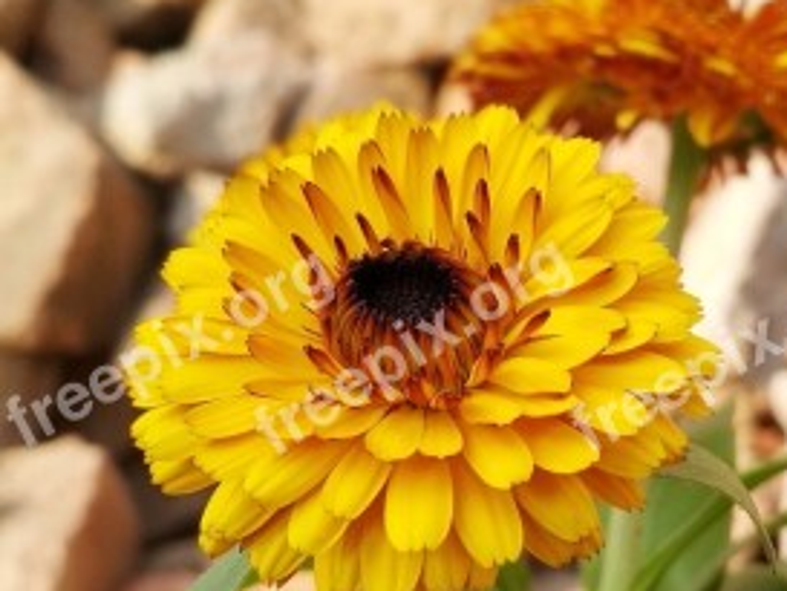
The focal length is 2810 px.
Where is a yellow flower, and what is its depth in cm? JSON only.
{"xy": [419, 353], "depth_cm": 27.0}
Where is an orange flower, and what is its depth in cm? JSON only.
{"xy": [713, 76], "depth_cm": 31.9}
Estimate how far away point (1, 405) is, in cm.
58.5
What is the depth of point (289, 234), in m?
0.280
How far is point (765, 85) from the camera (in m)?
0.319
